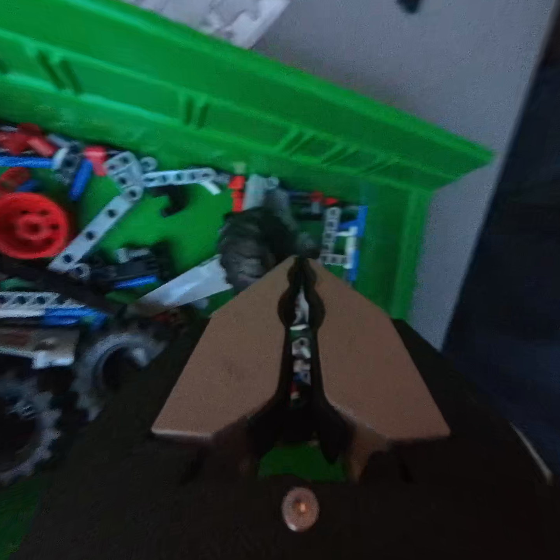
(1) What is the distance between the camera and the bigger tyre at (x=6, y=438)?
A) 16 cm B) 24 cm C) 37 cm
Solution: A)
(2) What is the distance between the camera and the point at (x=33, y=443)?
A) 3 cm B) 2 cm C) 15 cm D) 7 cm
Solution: C)
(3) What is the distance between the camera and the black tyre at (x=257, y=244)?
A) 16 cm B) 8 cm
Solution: A)
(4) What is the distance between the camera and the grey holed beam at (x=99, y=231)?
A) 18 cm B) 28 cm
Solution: A)
